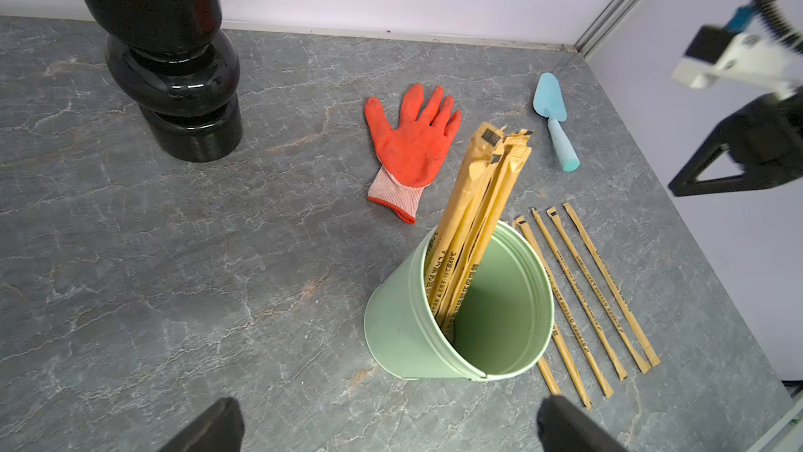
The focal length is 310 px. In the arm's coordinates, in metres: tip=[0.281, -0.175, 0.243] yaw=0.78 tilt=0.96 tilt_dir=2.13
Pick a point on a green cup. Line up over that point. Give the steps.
Green cup: at (397, 330)
Going straight down, the gripper lands at: (312, 406)
Gap right in the picture: about 0.050 m
Gap up in the picture: about 0.049 m
Picture right, in the arm's axes = (cos(yaw), sin(yaw)) = (cos(0.78), sin(0.78)) = (0.711, 0.703)
Picture up, in the arm's axes = (-sin(yaw), cos(yaw)) = (-0.703, 0.711)
Move = gap right * picture right + gap up * picture up = 0.050 * (0.711, 0.703) + 0.049 * (-0.703, 0.711) = (0.001, 0.070) m
Goal = tip + move = (0.281, -0.175) + (0.001, 0.070) = (0.282, -0.105) m
Distance to move = sqrt(0.001^2 + 0.070^2) = 0.070 m
Already lined up (within 0.02 m)? 0.070 >= 0.02, so no
